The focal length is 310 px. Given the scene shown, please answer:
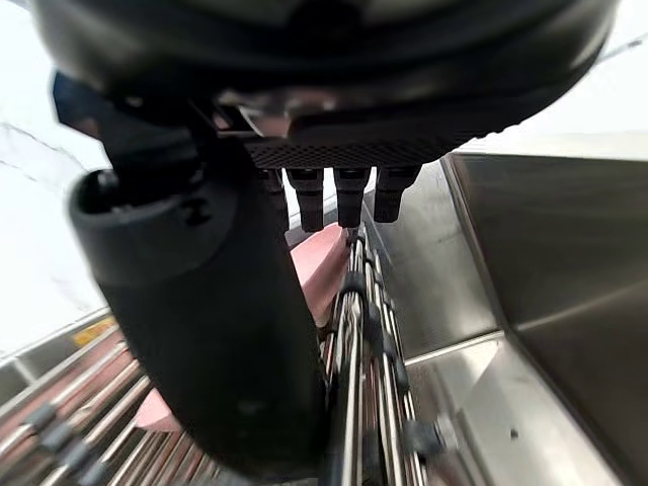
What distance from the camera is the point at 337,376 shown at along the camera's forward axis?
0.260 feet

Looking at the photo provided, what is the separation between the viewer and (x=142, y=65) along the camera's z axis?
0.04 m

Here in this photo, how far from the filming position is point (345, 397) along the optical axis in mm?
73

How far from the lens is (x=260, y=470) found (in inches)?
2.66

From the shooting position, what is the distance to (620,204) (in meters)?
0.13

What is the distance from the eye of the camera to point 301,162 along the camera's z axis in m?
0.07

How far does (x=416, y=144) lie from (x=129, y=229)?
0.06m

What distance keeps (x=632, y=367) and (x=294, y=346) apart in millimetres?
208

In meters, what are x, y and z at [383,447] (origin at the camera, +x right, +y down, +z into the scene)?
(0.013, 0.048, 0.074)

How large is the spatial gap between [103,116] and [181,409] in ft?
0.18

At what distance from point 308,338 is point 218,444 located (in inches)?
1.14

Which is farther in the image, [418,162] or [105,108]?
[418,162]

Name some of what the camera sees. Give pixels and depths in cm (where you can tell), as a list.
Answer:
- plate (318, 269)
- rack bars (374, 343): 9.3 cm

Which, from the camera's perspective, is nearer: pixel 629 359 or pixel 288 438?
pixel 288 438

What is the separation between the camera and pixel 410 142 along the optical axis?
6.4cm

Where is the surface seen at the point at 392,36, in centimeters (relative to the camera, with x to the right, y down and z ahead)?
(0.8, -2.7, 3.9)

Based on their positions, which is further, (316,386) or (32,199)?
(32,199)

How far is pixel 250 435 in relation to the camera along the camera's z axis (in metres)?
0.06
